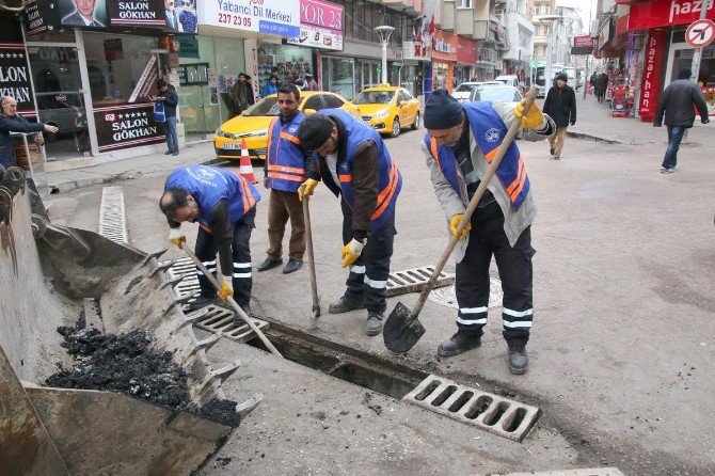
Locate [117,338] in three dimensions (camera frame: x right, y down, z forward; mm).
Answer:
(-1354, 570, 3125)

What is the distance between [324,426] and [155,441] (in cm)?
108

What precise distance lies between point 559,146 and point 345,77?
15108mm

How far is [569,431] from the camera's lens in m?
2.85

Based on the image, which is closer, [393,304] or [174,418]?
[174,418]

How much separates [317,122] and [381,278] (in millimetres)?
1271

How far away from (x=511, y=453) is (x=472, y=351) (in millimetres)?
1018

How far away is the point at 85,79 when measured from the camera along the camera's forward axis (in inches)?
439

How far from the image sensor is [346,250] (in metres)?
3.71

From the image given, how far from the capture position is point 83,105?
11312 mm

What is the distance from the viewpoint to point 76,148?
11.4 metres

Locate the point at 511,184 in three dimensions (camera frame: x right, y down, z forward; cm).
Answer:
(88, -31, 316)

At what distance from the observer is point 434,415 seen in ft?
9.76

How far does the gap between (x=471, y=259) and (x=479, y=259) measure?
0.05 m

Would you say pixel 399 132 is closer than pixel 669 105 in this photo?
No

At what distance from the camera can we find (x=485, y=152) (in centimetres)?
312

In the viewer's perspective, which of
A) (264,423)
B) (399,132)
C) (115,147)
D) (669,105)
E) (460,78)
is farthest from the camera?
(460,78)

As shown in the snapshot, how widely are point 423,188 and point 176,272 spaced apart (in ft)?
15.9

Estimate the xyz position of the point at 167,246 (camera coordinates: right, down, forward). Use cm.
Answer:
(-209, 9, 605)

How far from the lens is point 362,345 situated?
3.81 metres

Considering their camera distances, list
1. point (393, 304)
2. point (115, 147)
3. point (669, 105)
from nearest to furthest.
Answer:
point (393, 304) → point (669, 105) → point (115, 147)

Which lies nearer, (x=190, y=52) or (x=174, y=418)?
(x=174, y=418)

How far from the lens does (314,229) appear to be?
6645 millimetres
